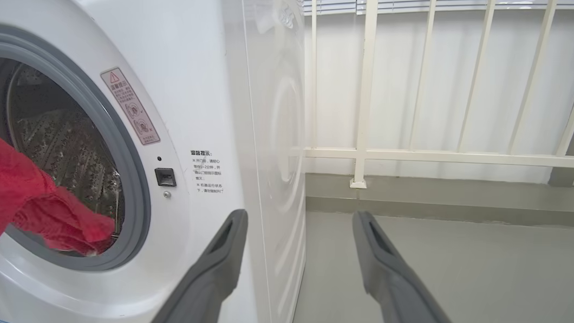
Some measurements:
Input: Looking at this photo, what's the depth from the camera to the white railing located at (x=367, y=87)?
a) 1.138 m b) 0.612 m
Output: a)
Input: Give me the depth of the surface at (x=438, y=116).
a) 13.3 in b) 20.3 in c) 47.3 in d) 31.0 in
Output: c)
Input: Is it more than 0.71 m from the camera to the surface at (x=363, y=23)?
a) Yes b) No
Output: a)
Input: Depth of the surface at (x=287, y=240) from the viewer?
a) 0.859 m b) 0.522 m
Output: b)
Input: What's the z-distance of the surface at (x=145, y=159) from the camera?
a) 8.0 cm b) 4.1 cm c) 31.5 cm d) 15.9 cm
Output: c)
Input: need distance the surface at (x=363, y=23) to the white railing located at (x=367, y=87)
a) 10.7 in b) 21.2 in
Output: a)
